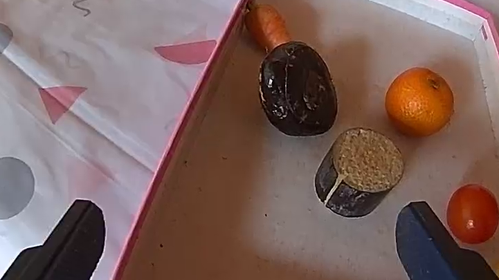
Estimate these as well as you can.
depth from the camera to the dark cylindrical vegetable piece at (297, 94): 20.0 centimetres
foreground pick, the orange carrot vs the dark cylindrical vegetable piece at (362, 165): The dark cylindrical vegetable piece
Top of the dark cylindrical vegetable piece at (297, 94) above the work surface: 3.7 centimetres
